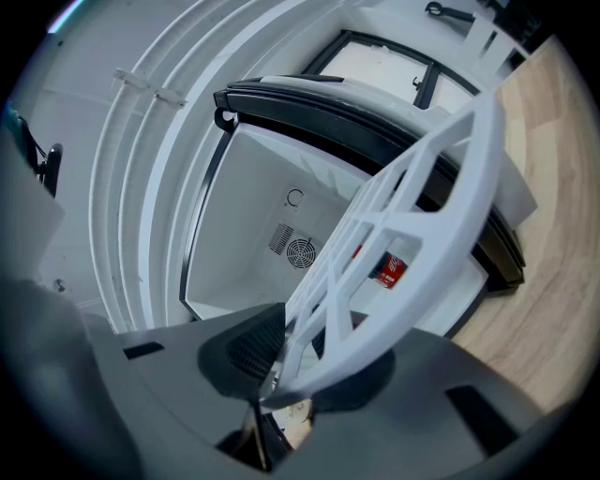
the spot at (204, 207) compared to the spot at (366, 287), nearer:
the spot at (204, 207)
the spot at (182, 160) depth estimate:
689mm
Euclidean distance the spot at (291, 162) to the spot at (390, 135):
161mm
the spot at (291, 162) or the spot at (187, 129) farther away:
the spot at (187, 129)
